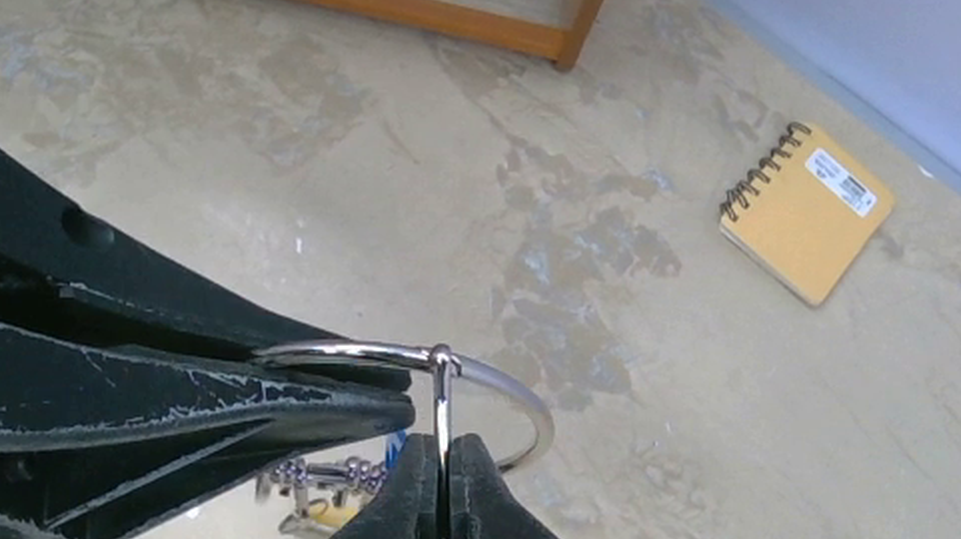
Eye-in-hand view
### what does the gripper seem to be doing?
it seems to be handling a shiny metal ring, holding it between its dark jaws.

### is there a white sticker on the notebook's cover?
yes, there's a white label with a barcode on it.

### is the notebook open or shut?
the notebook is shut.

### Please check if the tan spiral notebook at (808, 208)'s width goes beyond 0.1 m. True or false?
false

